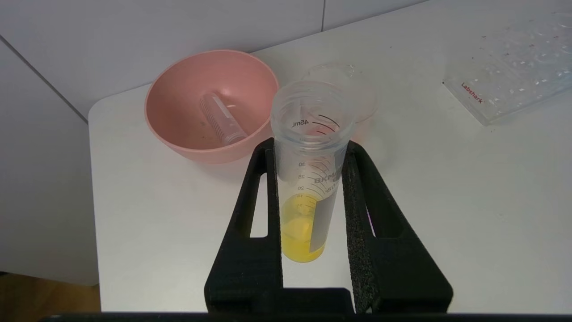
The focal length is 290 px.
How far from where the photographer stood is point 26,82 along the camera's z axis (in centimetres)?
35.5

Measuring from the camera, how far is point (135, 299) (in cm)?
29.5

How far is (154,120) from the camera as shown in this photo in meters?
0.320

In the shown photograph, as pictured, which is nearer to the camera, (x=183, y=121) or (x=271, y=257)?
(x=271, y=257)

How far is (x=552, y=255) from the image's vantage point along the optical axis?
11.58 inches

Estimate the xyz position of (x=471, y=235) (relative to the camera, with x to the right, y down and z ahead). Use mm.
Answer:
(203, 83, 308)

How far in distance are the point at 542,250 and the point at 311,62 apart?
366 millimetres

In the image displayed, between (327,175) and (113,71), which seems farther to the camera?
(113,71)

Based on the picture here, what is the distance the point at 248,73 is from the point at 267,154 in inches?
10.77

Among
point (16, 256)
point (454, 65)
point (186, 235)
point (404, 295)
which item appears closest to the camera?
point (404, 295)

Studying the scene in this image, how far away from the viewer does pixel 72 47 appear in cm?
34.6

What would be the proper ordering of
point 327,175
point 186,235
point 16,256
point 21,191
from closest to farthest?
point 327,175 < point 186,235 < point 21,191 < point 16,256

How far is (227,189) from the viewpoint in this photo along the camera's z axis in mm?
352

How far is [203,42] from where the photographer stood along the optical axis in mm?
419

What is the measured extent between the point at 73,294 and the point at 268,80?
1.135 meters

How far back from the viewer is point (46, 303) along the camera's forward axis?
0.997m

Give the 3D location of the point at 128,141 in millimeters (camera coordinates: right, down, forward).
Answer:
(-211, -24, 392)

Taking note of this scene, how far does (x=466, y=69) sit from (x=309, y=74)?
23.2 centimetres

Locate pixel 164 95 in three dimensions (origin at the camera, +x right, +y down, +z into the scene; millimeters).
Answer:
(-143, -76, 347)

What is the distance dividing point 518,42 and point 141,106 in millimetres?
584

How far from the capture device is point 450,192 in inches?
13.12

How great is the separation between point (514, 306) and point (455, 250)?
0.066 m

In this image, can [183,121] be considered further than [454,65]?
No
